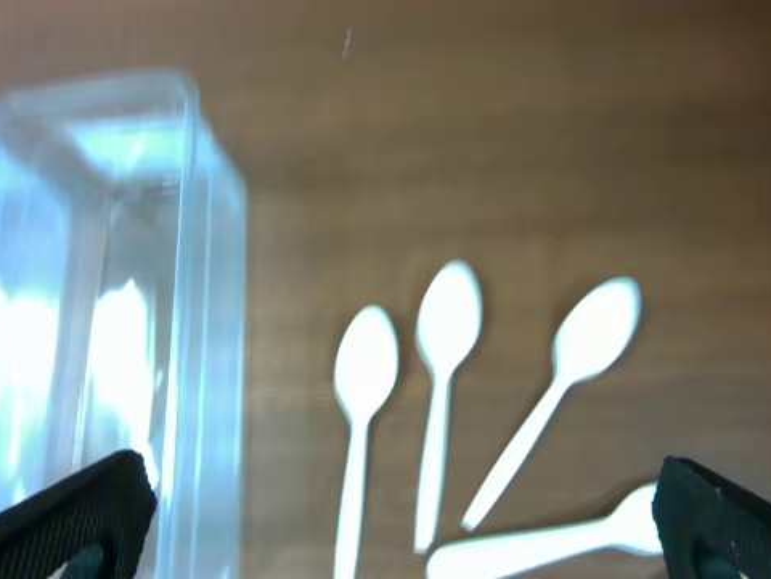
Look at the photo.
1. Give me the fingertip distance to the container at pixel 79,359. I need it in millimeters. Digits only.
346
2. From the wrist camera view, how far is the white spoon at pixel 596,328 from the fingertips, in millimeters? Digits only.
257
